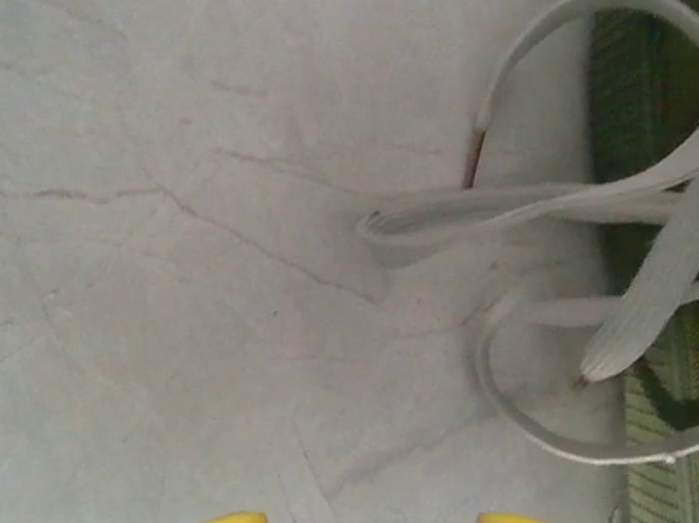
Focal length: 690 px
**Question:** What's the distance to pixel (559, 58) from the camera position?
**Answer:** 20.5 centimetres.

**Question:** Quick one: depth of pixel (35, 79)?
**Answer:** 15.3 centimetres.

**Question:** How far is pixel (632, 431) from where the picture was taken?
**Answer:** The depth is 19.5 centimetres.

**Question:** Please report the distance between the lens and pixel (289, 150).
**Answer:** It's roughly 17.4 centimetres from the lens.

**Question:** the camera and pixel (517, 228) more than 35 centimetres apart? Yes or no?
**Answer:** no

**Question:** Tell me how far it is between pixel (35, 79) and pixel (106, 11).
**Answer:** Looks like 2.3 centimetres.

